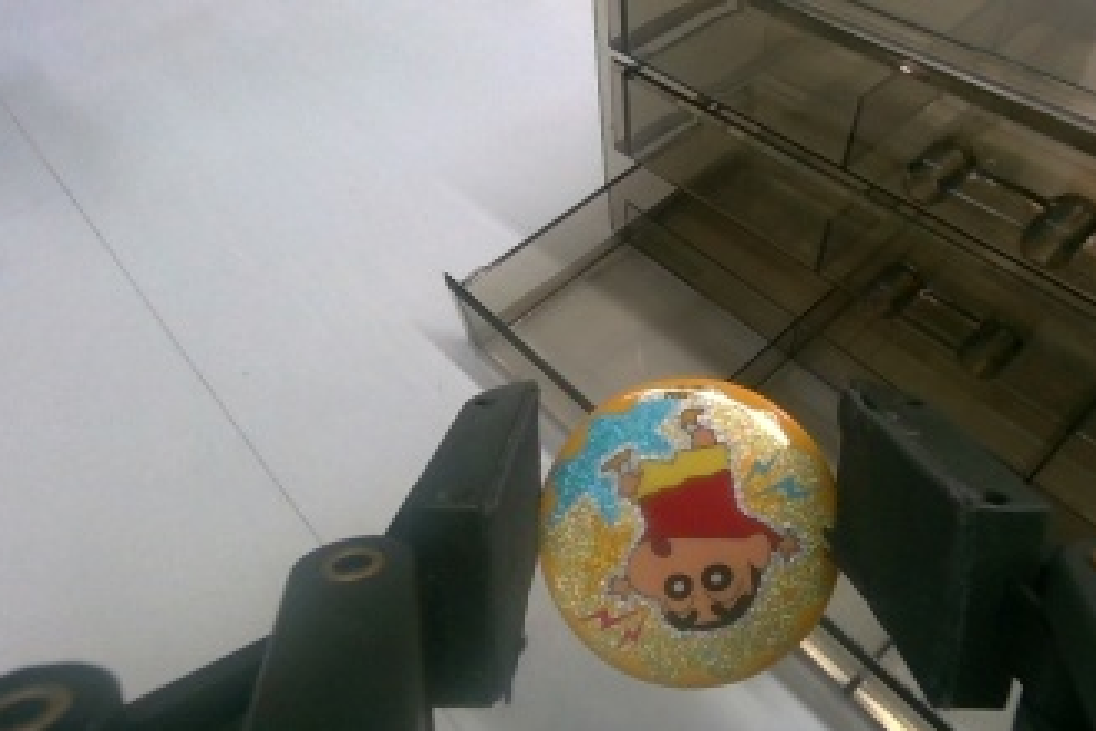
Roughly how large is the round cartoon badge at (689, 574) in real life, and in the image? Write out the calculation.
Real size ≈ 3.7 cm
Edge pixels: (689, 380), (689, 686)
Size in the image = 686 − 380 = 306 px
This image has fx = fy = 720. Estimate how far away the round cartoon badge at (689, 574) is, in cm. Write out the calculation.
Distance from the camera = focal length × real size / size in the image = 720 × 3.7 / 306 = 8.7 cm
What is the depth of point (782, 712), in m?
0.17
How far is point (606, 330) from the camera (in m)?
0.23
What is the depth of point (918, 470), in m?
0.07
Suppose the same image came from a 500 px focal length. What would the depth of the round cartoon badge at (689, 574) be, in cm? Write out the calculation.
Distance from the camera = focal length × real size / size in the image = 500 × 3.7 / 306 = 6.0 cm
